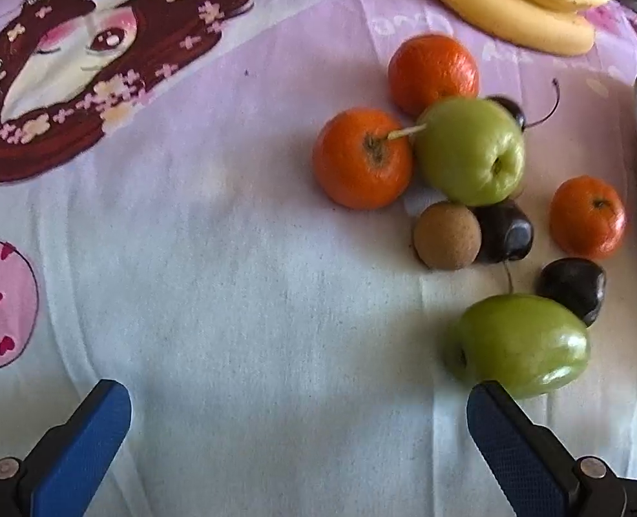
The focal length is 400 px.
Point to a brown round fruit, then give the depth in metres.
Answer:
[448,236], 0.128 metres

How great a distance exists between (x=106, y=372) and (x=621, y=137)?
28.7 centimetres

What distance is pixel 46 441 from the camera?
67 mm

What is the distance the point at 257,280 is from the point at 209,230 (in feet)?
0.083

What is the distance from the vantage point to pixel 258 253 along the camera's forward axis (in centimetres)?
13.4

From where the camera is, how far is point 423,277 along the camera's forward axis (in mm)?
138

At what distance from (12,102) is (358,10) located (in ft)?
0.635

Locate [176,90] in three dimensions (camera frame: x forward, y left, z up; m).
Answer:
(0.156, 0.062, 0.075)

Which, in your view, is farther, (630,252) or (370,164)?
(630,252)

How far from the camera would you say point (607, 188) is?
5.33 inches

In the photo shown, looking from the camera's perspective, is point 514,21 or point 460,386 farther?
point 514,21

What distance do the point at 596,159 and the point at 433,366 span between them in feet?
0.498

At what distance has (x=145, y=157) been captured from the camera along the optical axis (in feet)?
0.470

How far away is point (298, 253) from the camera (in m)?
0.135

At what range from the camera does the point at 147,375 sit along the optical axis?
0.379 feet

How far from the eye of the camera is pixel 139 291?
0.125 metres

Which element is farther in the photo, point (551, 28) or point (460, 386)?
point (551, 28)

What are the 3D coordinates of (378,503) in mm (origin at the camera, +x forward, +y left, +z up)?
(108, -20, -78)
